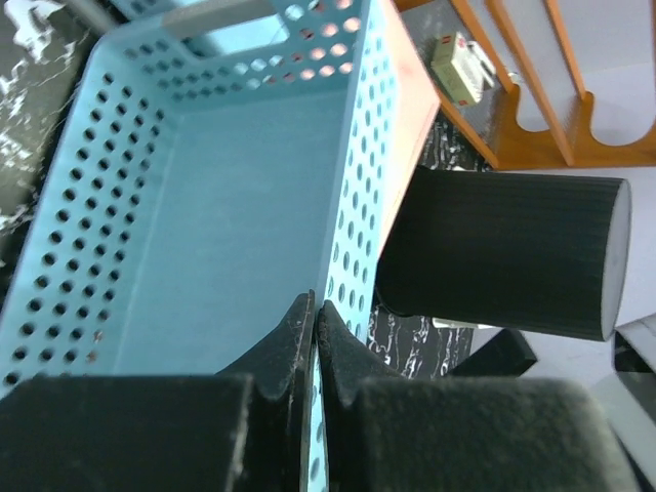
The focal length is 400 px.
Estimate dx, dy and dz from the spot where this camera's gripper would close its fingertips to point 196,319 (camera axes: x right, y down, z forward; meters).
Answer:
(-0.077, 0.026, 0.104)

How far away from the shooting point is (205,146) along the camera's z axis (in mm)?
294

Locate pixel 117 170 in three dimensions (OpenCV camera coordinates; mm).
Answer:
(-142, -55, 278)

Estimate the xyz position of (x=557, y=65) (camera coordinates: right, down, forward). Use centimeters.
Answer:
(38.3, -29.7, 64.2)

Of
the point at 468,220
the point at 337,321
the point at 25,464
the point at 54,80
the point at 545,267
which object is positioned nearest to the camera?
the point at 25,464

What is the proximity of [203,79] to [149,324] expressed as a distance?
174 millimetres

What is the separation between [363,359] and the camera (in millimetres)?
83

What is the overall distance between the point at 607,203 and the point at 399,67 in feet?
0.829

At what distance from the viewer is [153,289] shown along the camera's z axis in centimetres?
27.6

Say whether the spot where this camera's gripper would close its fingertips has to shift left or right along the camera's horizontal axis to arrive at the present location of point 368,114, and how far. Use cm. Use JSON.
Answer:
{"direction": "right", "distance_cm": 2.3}

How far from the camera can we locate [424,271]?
508mm

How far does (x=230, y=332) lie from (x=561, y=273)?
344 mm

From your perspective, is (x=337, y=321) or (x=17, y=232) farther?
(x=17, y=232)

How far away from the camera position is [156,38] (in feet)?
0.854

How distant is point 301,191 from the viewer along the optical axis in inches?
9.70

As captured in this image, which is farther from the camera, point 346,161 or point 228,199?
point 228,199

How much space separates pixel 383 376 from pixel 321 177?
180 millimetres

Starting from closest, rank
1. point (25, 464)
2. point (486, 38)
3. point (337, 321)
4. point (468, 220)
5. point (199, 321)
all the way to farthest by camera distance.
point (25, 464)
point (337, 321)
point (199, 321)
point (468, 220)
point (486, 38)

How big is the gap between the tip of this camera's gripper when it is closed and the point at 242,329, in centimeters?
10.2

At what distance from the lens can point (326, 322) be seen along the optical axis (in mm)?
107

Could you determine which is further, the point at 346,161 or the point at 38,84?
the point at 38,84

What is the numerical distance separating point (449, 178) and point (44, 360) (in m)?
0.472

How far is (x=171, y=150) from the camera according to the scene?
307mm

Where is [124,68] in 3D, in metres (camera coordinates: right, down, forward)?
(-0.138, -0.127, 0.280)

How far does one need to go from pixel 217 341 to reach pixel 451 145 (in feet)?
1.971

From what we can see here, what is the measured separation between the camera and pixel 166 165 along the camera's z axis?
30.4cm

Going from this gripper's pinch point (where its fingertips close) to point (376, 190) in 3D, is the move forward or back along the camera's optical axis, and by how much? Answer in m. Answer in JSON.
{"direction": "forward", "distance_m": 0.043}
